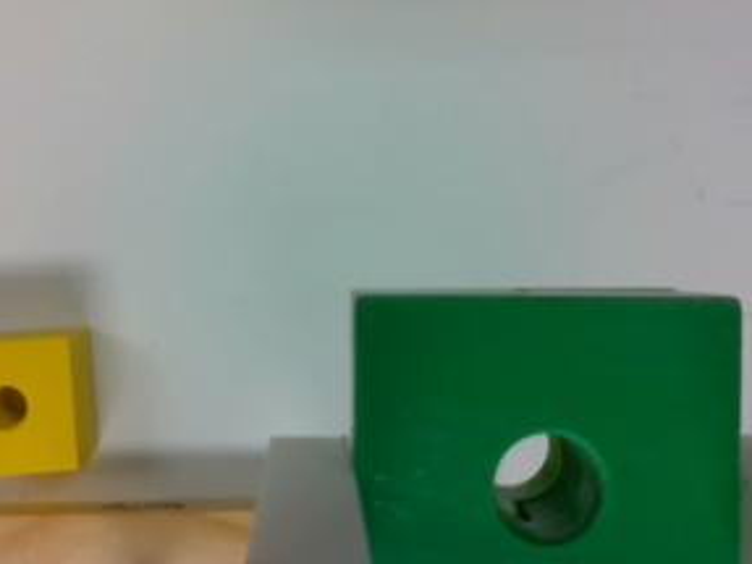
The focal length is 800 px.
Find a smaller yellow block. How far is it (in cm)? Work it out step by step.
Location: (14, 392)
Opposite edges: (9, 335), (20, 474)
Span in the image = √((20 - 9)² + (474 - 335)²) = 139 px
Physical span ≈ 5.0 cm
Distance from the camera = focal length · physical span / span in the image = 800 · 5.0 / 139 = 28.8 cm
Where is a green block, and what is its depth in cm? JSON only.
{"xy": [664, 426], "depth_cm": 11.2}
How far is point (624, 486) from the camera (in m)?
0.112
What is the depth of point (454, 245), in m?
0.310
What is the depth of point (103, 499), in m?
0.312
